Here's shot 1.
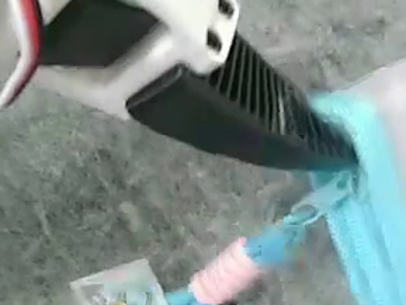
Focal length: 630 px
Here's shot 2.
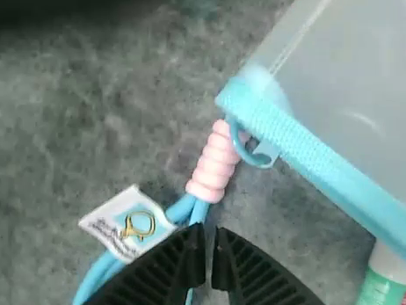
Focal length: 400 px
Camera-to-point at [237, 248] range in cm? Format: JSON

{"answer_cm": 12.5}

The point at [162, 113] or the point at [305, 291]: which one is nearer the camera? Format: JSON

{"answer": "point at [305, 291]"}

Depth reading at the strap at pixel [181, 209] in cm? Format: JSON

{"answer_cm": 16.2}

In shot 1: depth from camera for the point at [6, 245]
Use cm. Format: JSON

{"answer_cm": 25.6}

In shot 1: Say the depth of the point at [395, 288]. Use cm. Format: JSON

{"answer_cm": 19.6}

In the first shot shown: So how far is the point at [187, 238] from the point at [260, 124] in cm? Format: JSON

{"answer_cm": 11.3}

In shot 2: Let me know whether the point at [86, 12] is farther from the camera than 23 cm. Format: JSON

{"answer": false}

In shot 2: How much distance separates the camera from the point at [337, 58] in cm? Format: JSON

{"answer_cm": 15.7}

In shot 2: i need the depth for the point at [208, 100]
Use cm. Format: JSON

{"answer_cm": 16.3}

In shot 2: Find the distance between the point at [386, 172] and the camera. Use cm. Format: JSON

{"answer_cm": 16.1}

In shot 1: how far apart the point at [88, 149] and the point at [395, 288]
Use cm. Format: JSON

{"answer_cm": 13.9}

